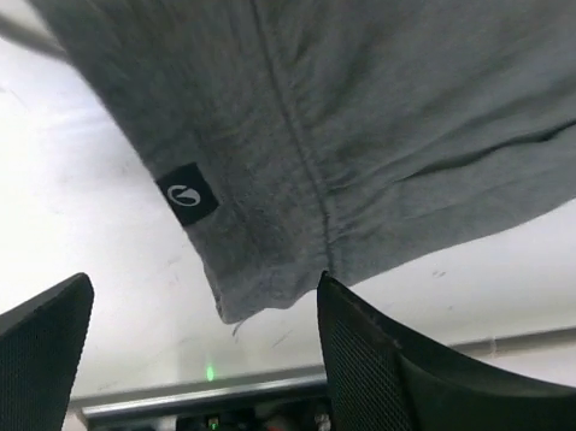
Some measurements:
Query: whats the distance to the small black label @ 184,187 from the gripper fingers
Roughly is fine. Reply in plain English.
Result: The distance from the fingertips to the small black label @ 184,187 is 0.08 m.
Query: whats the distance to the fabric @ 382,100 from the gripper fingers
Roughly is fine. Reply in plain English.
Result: The distance from the fingertips to the fabric @ 382,100 is 0.12 m.
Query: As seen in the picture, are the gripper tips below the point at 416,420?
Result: No.
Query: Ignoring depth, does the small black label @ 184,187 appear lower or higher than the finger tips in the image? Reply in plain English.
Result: In the image, the small black label @ 184,187 appears higher than the finger tips.
